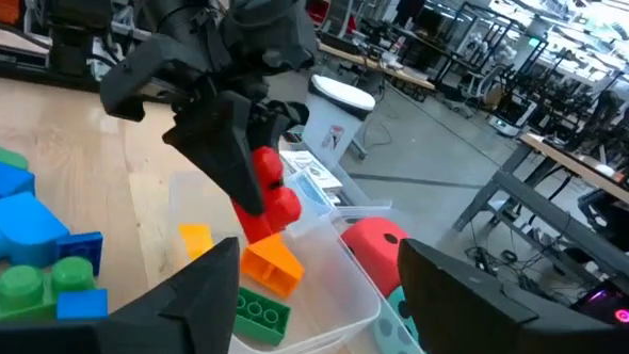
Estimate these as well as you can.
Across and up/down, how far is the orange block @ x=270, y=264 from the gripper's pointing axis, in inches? The in-plane displacement from the gripper axis to the orange block @ x=270, y=264 amounts to 1.3 in to the left and 5.2 in down.
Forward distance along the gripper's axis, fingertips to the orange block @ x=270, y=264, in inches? 8.0 in ahead.
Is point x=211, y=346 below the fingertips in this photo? Yes.
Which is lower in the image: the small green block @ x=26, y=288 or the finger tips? In the image, the small green block @ x=26, y=288 appears lower than the finger tips.
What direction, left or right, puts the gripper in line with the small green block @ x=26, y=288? For the small green block @ x=26, y=288, it's left.
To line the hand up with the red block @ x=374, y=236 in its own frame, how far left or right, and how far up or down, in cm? The alignment correction needed for the red block @ x=374, y=236 in the gripper's own frame is 8.0 cm to the right and 12.0 cm down.
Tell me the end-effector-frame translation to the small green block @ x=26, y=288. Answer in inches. It's 7.7 in to the left, 3.5 in down and 4.1 in forward.
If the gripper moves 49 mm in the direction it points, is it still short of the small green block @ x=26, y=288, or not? Yes
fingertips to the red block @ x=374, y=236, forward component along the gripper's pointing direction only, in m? Approx. 0.241 m.
